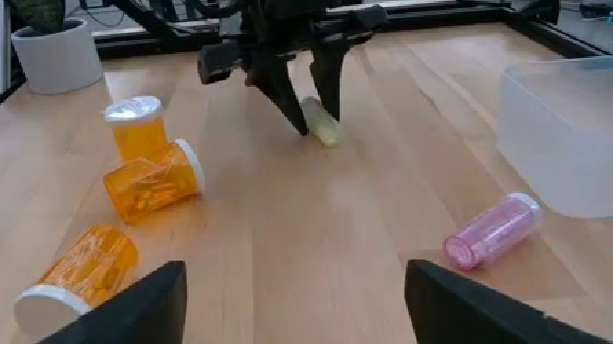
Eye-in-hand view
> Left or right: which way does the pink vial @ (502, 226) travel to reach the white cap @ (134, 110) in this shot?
left
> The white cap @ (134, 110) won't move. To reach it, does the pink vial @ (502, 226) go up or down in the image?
up
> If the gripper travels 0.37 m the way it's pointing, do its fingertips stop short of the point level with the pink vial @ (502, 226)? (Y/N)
N
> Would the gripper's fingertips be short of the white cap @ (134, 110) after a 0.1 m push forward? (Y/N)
Y
